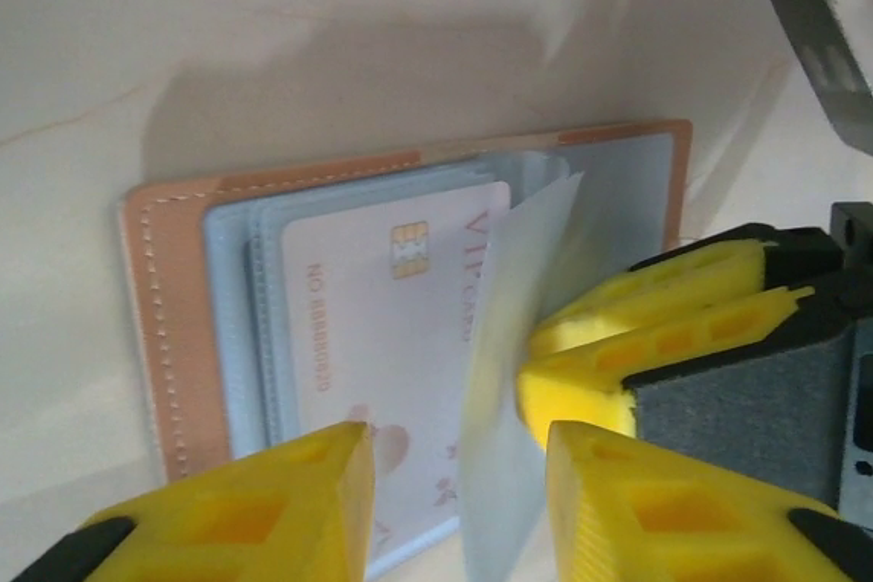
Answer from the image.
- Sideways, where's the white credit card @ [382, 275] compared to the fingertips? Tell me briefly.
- 16 mm to the left.
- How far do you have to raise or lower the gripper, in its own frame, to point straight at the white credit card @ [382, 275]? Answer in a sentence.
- Offset is 9 mm up.
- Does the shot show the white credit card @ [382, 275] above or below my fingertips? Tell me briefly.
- The white credit card @ [382, 275] appears above the fingertips in the shot.
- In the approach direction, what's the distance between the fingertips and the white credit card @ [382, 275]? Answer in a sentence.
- I'd say 38 mm.
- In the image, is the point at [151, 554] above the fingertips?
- No.
